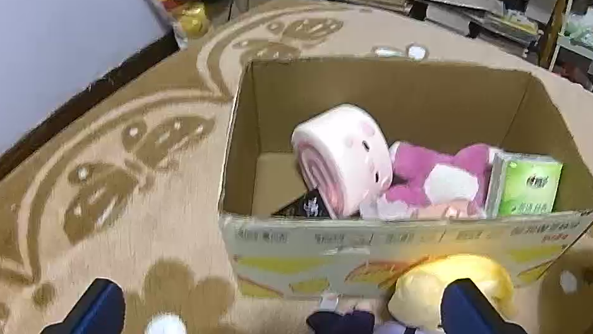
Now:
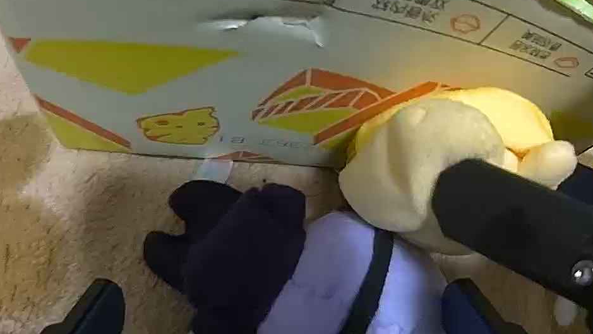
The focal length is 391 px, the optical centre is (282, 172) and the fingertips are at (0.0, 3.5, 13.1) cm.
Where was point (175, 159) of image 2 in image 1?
[306, 299]
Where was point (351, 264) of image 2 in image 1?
out of view
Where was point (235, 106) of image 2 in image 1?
[336, 276]
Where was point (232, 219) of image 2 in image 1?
[337, 327]
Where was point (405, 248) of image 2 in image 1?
[421, 333]
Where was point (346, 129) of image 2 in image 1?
[392, 280]
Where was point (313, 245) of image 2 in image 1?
out of view
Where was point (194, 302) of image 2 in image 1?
out of view
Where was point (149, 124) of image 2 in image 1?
[294, 286]
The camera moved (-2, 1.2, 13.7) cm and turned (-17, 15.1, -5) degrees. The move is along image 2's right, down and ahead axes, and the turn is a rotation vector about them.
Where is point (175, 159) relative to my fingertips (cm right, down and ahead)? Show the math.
In image 1: (306, 299)
Lens distortion: too large to triangulate
Depth ≈ 15.0 cm
Right of the camera = (x − centre x) × depth / focal length = (175 − 282) × 15.0 / 391 = -4.1 cm
Down from the camera = (y − centre y) × depth / focal length = (159 − 172) × 15.0 / 391 = -0.5 cm
From the fingertips = (right, down, depth) − fingertips = (-4.1, -0.5, 15.0) − (0.0, 3.5, 13.1) = (-4.1, -4.0, 1.9) cm
Would the fingertips close on that exact spot? no
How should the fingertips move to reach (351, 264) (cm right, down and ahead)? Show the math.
In image 1: out of view, so can't triangulate
Depth ≈ 10.6 cm
Right of the camera = (x − centre x) × depth / focal length = (351 − 282) × 10.6 / 391 = 1.9 cm
Down from the camera = (y − centre y) × depth / focal length = (264 − 172) × 10.6 / 391 = 2.5 cm
From the fingertips = (right, down, depth) − fingertips = (1.9, 2.5, 10.6) − (0.0, 3.5, 13.1) = (1.9, -1.0, -2.5) cm
Would the fingertips close on that exact spot? maybe
